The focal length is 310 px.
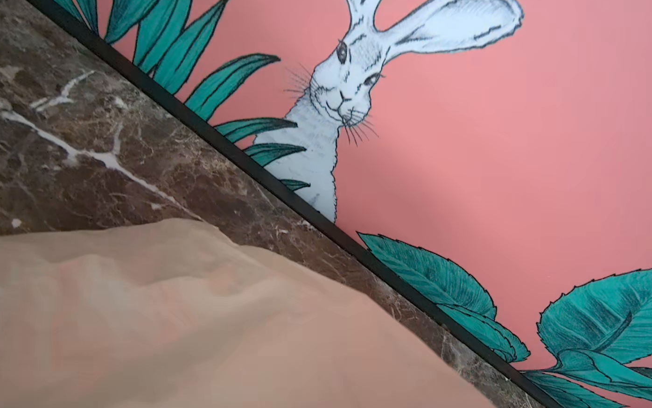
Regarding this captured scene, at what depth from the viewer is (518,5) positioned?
232 millimetres

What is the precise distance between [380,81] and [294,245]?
0.618 ft

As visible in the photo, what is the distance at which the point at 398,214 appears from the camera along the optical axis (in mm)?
384

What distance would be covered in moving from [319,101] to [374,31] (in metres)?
0.085

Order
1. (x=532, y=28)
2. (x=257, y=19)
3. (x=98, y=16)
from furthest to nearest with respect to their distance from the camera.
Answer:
1. (x=98, y=16)
2. (x=257, y=19)
3. (x=532, y=28)

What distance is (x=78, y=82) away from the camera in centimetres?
35.2

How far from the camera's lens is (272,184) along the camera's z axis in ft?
1.371

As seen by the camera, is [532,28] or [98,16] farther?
[98,16]

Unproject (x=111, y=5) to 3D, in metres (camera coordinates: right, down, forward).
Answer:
(-0.219, -0.189, 0.374)

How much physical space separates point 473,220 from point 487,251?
4.8cm

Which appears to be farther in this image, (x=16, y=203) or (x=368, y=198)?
(x=368, y=198)

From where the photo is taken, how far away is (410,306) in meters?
0.404

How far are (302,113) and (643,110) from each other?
301 millimetres

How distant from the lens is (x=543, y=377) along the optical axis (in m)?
0.453

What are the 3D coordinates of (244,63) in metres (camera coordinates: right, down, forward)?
(-0.081, -0.133, 0.352)

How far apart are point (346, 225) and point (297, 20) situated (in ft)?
0.741

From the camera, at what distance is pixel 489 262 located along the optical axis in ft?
1.212

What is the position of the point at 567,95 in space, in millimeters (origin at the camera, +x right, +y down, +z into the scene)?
(197, -82, 246)

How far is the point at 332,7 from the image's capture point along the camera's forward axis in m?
0.288

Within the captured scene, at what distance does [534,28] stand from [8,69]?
45.0 cm

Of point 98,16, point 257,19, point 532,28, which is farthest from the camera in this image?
point 98,16

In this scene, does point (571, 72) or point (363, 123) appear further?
point (363, 123)

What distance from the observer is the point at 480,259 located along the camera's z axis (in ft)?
1.220
